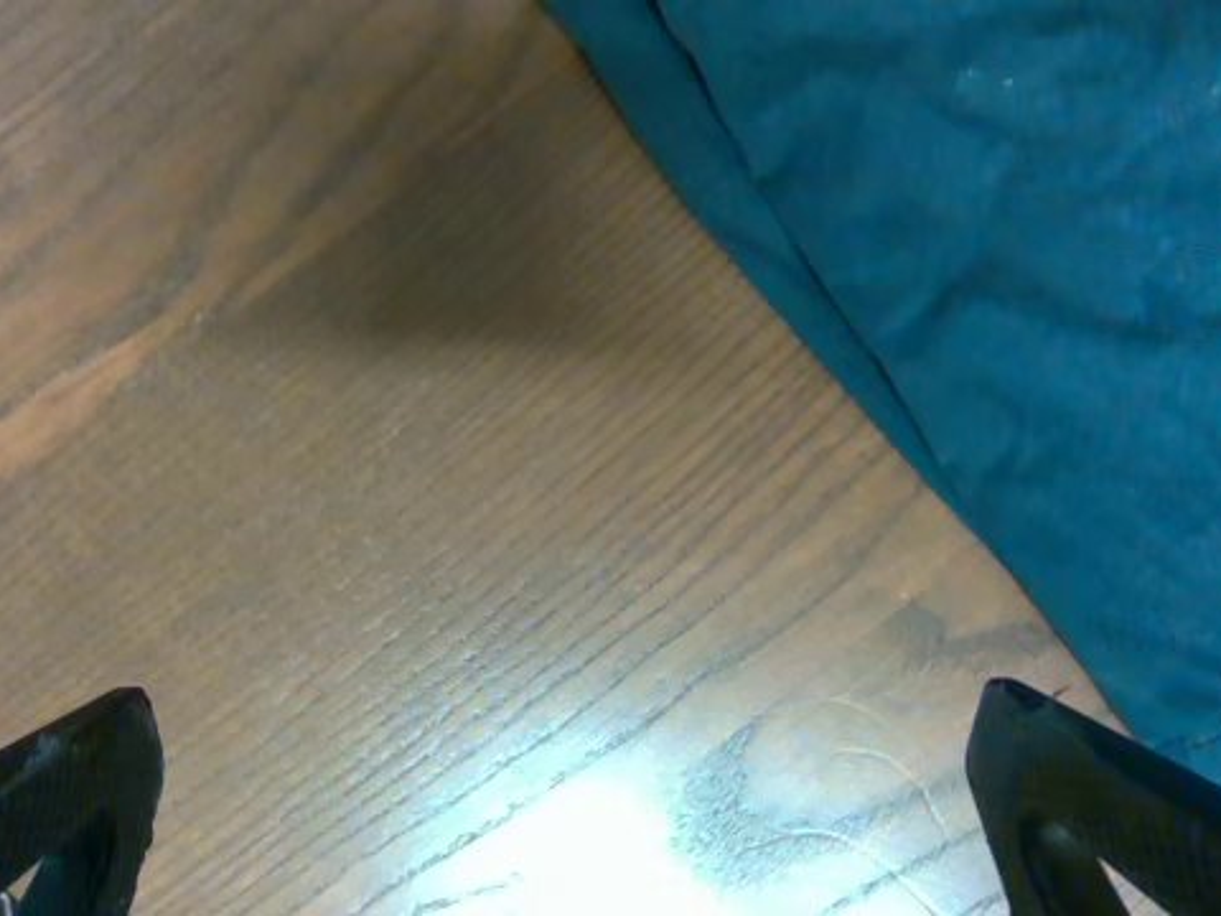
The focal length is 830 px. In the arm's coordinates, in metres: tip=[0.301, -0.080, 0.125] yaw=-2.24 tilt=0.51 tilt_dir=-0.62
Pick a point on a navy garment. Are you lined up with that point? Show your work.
Navy garment: pixel (1036, 192)
Going straight down, the gripper lands at: (573, 618)
Error right in the image ≈ 0.129 m
Error up in the image ≈ 0.119 m
Image right, in the arm's axes = (cos(yaw), sin(yaw)) = (cos(-2.24), sin(-2.24)) = (-0.620, -0.784)
Image up, in the arm's axes = (-sin(yaw), cos(yaw)) = (0.784, -0.620)
Move = error right × image right + error up × image up = 0.129 × (-0.620, -0.784) + 0.119 × (0.784, -0.620) = (0.013, -0.175) m
Goal = tip + move = (0.301, -0.080) + (0.013, -0.175) = (0.314, -0.255) m
Distance to move = √(0.013² + (-0.175)²) = 0.175 m
Lined up (within 0.02 m)? 0.175 ≥ 0.02, so no
